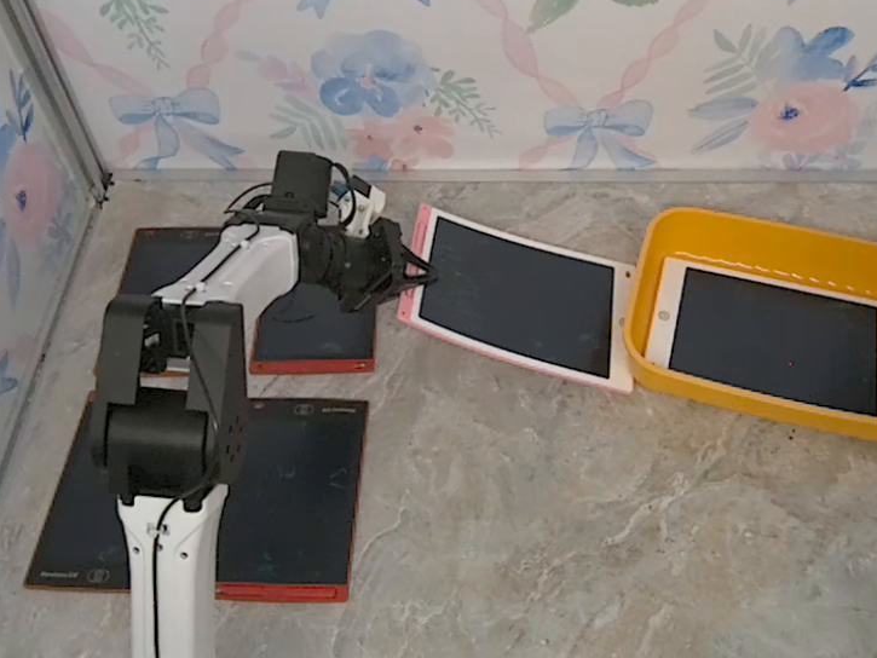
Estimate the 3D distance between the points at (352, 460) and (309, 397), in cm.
9.7
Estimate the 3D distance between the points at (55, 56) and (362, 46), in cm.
37.3
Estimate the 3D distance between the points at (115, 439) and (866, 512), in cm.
73.6
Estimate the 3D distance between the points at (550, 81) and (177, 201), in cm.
51.8
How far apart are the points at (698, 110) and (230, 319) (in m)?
0.776
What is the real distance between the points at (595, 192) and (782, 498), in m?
0.464
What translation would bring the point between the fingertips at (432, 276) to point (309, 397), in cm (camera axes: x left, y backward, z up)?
13.8, 2.0, -13.6
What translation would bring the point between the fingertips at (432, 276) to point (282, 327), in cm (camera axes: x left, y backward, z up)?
18.1, -4.2, -6.1
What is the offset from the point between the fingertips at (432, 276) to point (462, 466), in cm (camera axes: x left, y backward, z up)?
-3.6, 7.1, -20.2
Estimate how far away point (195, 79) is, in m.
1.140
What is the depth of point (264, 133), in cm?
121.1
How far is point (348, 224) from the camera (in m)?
0.951
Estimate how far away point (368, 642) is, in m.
0.848
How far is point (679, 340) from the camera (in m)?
1.053
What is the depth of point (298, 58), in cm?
111.9
